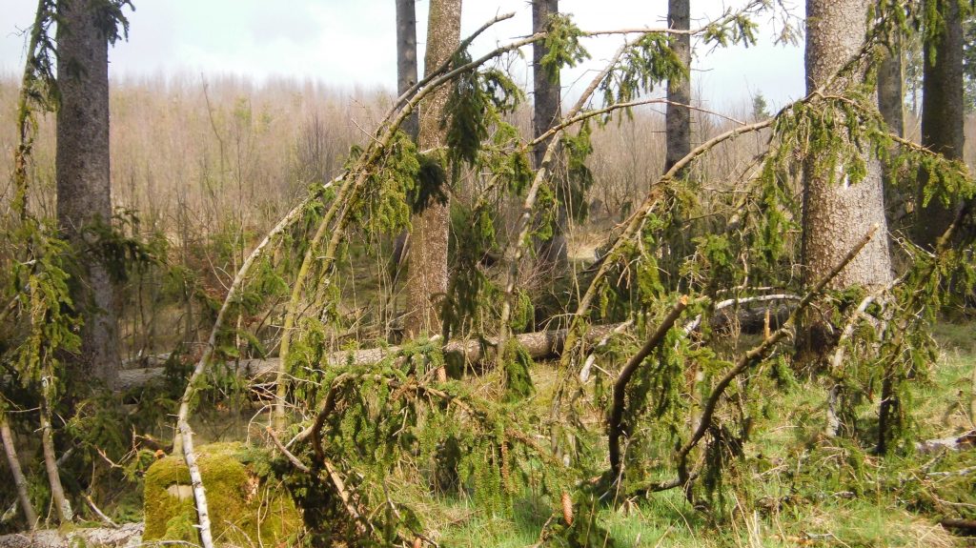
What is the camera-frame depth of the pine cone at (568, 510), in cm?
378.7
